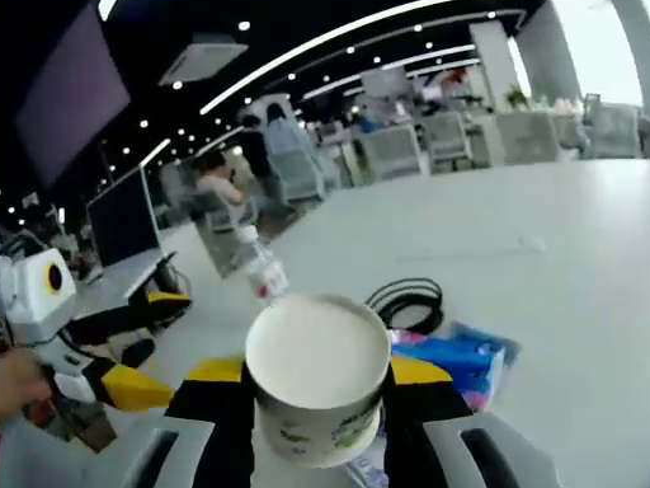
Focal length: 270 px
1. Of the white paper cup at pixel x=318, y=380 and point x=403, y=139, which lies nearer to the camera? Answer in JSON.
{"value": "white paper cup at pixel x=318, y=380"}
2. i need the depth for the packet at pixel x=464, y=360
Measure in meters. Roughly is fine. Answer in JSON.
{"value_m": 0.2}
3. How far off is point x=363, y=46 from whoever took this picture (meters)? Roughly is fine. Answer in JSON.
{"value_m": 4.2}
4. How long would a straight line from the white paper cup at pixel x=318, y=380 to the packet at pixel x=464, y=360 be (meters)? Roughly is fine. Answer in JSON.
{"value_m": 0.2}
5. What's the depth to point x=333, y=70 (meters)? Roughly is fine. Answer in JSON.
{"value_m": 4.8}
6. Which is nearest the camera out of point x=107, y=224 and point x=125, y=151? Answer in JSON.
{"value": "point x=107, y=224"}
